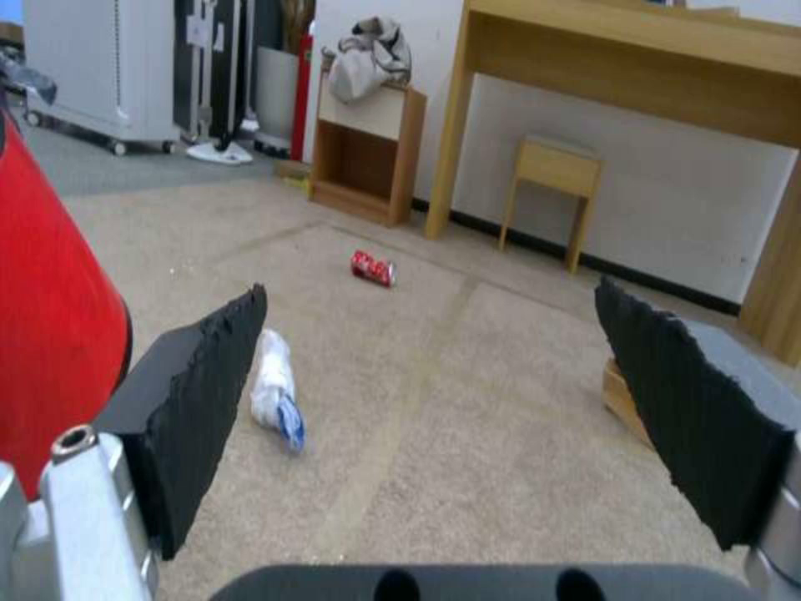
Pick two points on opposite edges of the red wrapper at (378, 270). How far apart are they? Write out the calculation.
Real span ≈ 13.4 cm
Endpoints: (350, 260), (395, 276)
Span in pixels = √((395 - 350)² + (276 - 260)²) = 48 px
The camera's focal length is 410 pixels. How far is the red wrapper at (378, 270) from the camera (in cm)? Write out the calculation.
Distance from the camera = focal length · real span / span in pixels = 410 · 13.4 / 48 = 114.5 cm
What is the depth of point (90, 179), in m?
1.390
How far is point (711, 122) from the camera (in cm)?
164.9
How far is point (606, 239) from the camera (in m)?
1.943
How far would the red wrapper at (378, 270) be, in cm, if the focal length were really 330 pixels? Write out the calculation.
Distance from the camera = focal length · real span / span in pixels = 330 · 13.4 / 48 = 92.1 cm
